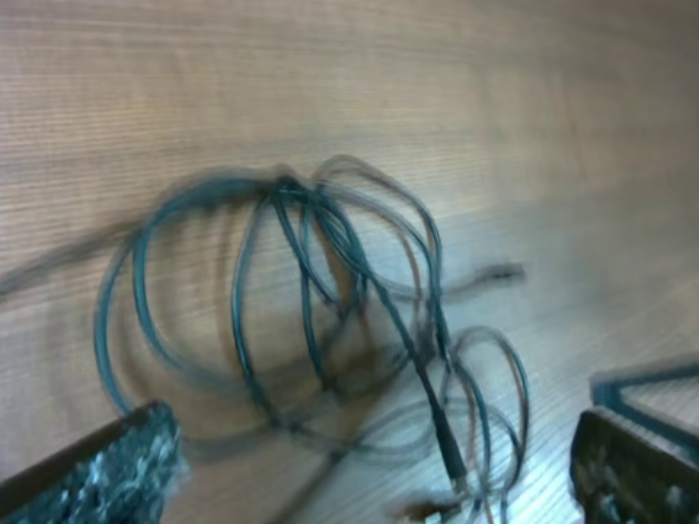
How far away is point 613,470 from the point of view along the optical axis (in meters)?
0.08

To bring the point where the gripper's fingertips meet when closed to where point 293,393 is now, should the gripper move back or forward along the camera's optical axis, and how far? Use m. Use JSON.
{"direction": "forward", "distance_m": 0.124}

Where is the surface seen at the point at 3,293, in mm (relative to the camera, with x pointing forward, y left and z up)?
(170, 119, -11)

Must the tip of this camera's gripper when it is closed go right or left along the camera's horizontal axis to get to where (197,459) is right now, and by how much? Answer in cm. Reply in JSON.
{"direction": "left", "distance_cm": 6.7}

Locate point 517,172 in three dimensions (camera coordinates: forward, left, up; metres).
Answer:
(0.325, -0.119, 0.063)

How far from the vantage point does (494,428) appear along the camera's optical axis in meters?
0.28

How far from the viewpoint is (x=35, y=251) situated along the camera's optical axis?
17.6 centimetres

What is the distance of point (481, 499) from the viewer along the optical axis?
0.891ft

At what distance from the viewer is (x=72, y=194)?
0.604 ft

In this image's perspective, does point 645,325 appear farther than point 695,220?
No

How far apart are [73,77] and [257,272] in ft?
0.34

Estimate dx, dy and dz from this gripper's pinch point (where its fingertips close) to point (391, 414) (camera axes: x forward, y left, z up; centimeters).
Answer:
(15.1, -1.6, -4.6)

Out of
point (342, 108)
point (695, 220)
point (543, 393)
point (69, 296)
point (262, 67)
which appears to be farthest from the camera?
point (695, 220)

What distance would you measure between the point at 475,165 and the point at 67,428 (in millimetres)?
255

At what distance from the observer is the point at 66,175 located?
0.18 m

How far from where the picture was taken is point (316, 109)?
0.24 m

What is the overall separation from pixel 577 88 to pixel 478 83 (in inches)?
4.91

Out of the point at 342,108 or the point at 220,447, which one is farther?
the point at 342,108

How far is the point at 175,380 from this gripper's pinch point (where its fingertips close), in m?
0.12

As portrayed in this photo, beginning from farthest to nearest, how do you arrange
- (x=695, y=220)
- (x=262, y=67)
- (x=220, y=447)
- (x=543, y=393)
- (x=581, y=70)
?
(x=695, y=220) → (x=581, y=70) → (x=543, y=393) → (x=262, y=67) → (x=220, y=447)

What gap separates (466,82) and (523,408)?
218 mm

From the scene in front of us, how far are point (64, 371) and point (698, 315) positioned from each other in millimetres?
534

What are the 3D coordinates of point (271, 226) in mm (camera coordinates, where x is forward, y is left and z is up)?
(224, 36, 17)

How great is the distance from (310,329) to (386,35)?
7.01 inches

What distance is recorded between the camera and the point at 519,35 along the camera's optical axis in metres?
0.35

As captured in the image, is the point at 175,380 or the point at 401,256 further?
the point at 401,256

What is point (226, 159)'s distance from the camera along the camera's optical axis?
21.7 centimetres
